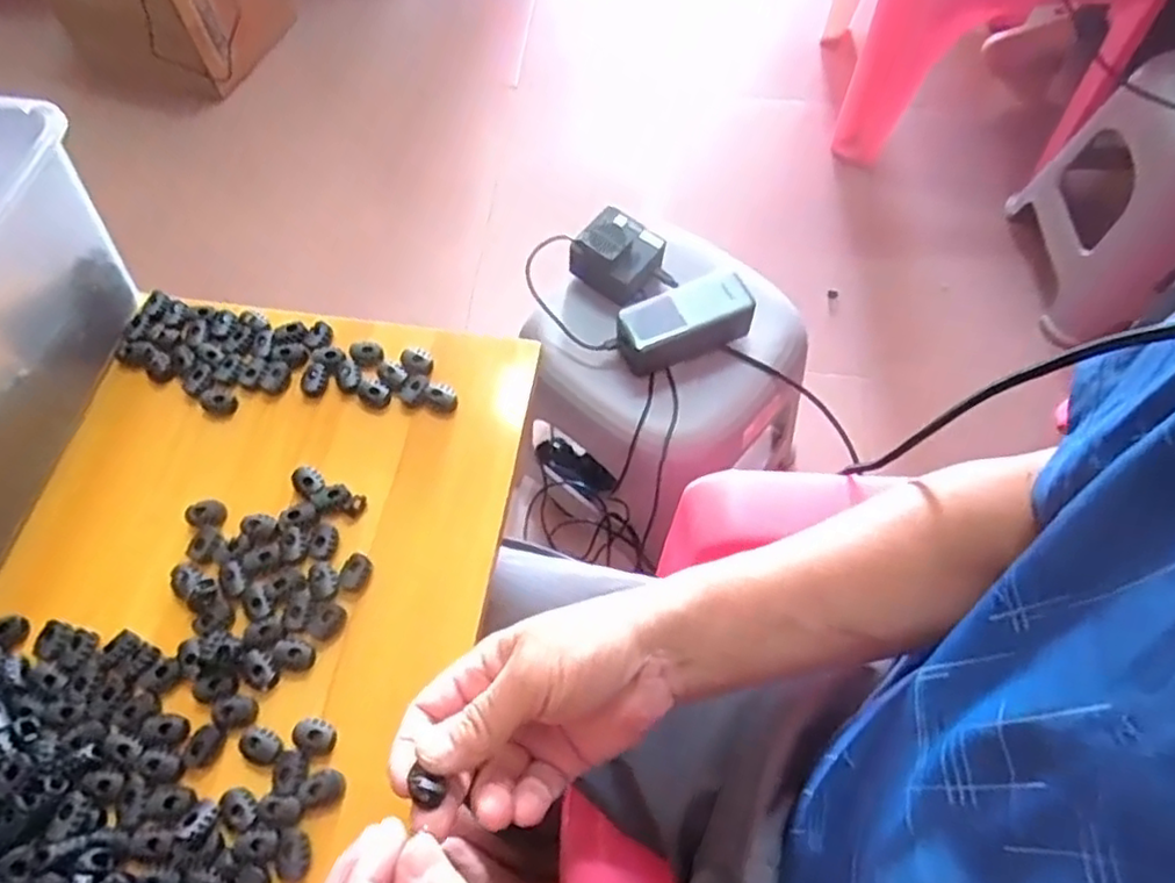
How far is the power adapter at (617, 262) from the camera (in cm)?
77.8
